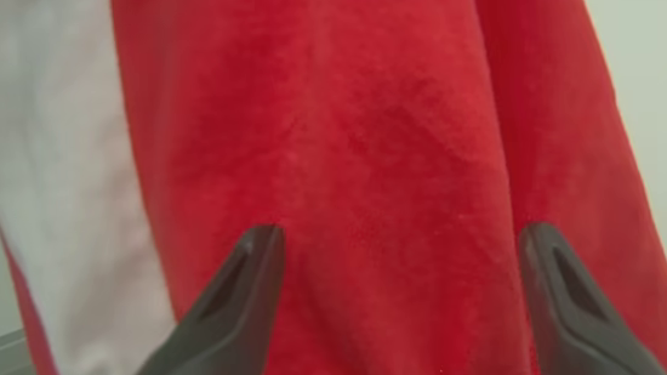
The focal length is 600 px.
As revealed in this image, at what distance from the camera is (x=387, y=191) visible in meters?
0.131

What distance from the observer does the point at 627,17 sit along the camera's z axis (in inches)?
20.30

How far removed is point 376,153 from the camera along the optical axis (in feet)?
0.432

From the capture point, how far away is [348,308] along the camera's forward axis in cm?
12.8

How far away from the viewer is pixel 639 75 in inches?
20.39

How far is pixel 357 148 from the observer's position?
0.132 m
